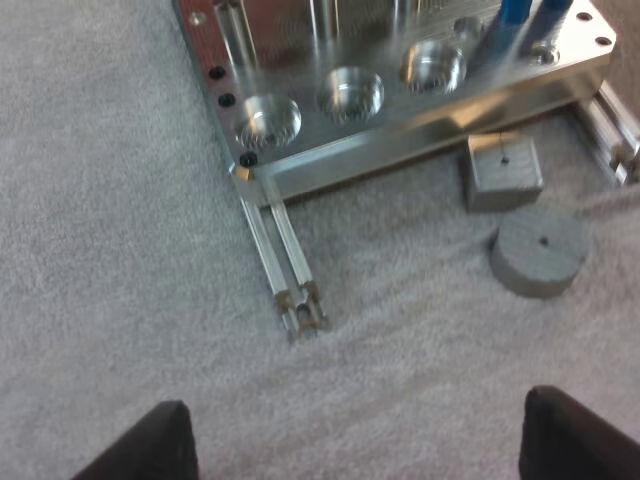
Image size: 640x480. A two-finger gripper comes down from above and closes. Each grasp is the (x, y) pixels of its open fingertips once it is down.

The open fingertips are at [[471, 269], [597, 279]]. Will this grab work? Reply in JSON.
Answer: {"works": true}

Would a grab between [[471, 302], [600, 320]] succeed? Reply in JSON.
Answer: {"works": false, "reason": "slips"}

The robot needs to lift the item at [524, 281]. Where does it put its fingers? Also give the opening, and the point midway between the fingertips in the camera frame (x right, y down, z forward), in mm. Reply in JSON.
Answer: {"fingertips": [[478, 230], [592, 286]], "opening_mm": 71, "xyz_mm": [119, 4, 362]}

